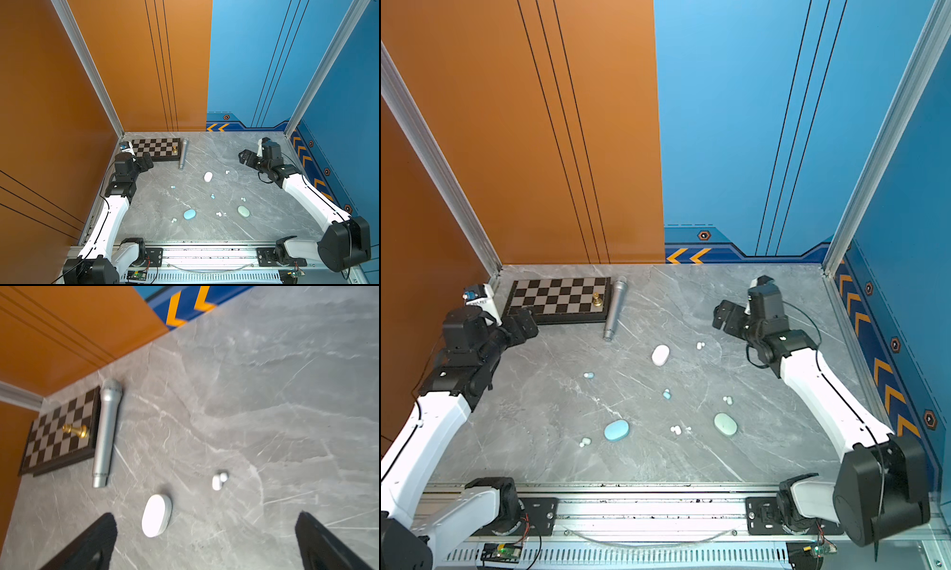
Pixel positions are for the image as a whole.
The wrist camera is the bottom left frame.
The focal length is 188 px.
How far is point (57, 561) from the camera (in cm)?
6.5
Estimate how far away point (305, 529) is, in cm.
8.6
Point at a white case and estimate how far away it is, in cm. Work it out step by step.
Position in the image: (156, 516)
Endpoints: (143, 512), (170, 519)
Size in the image = √((170 − 143)² + (519 − 512)²) = 28 px
Actual size ≈ 4.6 cm
Depth = focal length × actual size ÷ size in the image = 188 × 4.6 ÷ 28 = 30.9 cm
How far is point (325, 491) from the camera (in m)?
0.23
